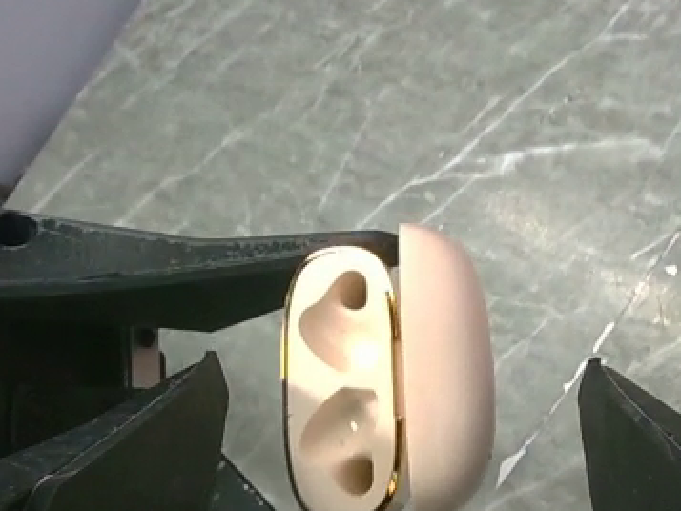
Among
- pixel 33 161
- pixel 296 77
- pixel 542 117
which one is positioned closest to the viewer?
pixel 542 117

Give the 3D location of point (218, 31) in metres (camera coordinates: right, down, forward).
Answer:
(-0.097, -0.181, 0.628)

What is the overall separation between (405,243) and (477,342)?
0.86 inches

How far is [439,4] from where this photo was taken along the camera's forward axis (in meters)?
0.52

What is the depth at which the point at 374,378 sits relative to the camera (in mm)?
139

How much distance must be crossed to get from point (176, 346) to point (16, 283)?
40.1 centimetres

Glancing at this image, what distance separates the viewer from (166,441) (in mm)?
119

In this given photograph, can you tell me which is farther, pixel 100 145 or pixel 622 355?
pixel 100 145

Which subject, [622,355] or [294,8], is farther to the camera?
[294,8]

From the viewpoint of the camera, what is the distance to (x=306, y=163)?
1.775 ft

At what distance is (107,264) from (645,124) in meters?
0.35

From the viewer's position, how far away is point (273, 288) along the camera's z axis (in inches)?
6.76

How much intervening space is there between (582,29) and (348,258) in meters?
0.37

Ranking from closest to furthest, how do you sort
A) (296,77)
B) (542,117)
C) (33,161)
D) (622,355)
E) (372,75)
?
(622,355)
(542,117)
(372,75)
(296,77)
(33,161)

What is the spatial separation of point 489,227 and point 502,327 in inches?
2.48

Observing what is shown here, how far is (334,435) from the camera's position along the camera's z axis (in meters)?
0.14

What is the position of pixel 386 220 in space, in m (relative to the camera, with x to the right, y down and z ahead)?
(0.031, -0.023, 0.492)

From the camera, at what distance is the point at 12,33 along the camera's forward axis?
0.67 meters

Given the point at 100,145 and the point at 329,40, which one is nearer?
the point at 329,40

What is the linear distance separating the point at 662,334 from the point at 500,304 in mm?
94

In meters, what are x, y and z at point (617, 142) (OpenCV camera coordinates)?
(0.162, -0.067, 0.427)

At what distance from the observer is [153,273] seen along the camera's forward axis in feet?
0.53

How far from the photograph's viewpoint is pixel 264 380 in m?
0.51
